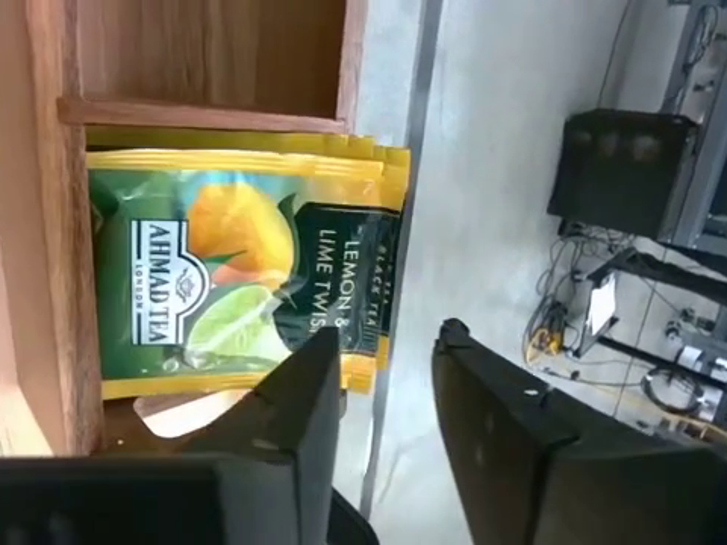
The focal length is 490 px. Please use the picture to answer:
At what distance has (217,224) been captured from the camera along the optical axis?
0.12 m

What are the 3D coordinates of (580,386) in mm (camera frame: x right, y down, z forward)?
(1388, 730, 3185)

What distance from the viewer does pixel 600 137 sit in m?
2.07

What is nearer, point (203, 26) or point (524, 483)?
point (524, 483)

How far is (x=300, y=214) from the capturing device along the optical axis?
0.415 feet

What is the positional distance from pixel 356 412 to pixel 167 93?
1640 millimetres

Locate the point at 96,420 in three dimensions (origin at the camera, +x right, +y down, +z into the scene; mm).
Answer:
(-65, 36, 118)

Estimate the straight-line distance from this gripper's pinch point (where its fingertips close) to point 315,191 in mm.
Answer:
47

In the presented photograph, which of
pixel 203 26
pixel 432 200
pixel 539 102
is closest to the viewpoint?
pixel 203 26

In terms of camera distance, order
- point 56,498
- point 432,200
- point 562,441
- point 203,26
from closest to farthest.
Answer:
point 56,498 → point 562,441 → point 203,26 → point 432,200

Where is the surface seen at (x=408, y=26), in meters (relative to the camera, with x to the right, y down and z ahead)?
(0.121, -0.667, 1.333)

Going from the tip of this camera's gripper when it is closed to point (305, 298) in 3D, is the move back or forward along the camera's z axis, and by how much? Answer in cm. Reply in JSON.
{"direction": "forward", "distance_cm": 2.1}

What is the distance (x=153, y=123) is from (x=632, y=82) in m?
2.91

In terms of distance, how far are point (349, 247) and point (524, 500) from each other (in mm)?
79

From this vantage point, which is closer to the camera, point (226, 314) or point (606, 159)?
point (226, 314)

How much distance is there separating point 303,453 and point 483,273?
2042 mm

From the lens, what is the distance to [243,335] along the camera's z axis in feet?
0.42

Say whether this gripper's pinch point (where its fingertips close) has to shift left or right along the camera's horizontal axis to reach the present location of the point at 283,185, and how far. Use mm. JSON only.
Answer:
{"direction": "left", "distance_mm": 27}

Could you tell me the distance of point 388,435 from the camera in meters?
1.90

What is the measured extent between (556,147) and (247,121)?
7.461ft

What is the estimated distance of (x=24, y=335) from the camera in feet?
0.45

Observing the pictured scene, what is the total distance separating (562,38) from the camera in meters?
1.92

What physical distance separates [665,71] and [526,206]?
55.56 inches

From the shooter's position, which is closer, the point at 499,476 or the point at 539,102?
the point at 499,476

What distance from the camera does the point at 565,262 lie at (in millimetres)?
2601

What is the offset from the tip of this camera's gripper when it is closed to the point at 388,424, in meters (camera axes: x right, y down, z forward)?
(0.086, 0.556, 1.761)

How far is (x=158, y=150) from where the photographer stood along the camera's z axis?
0.361ft
